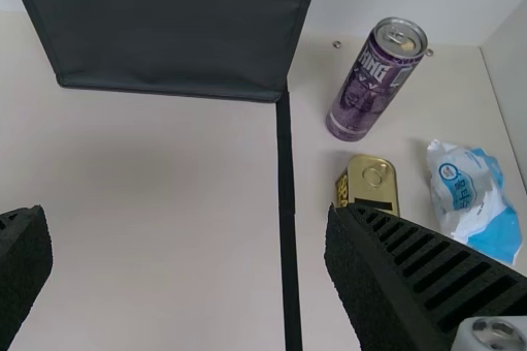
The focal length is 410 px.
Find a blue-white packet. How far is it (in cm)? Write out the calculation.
Position in the image: (474, 212)
Edges: (435, 214), (502, 193)
Span in pixels = sqrt((502 - 435)^2 + (214 - 193)^2) = 70 px
Actual span: about 7.3 cm
Depth = focal length * actual span / span in pixels = 410 * 7.3 / 70 = 42.8 cm
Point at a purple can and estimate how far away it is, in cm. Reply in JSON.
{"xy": [394, 49], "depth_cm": 39.3}
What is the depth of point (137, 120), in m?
0.510
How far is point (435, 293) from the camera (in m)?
0.076
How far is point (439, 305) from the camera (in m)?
0.074
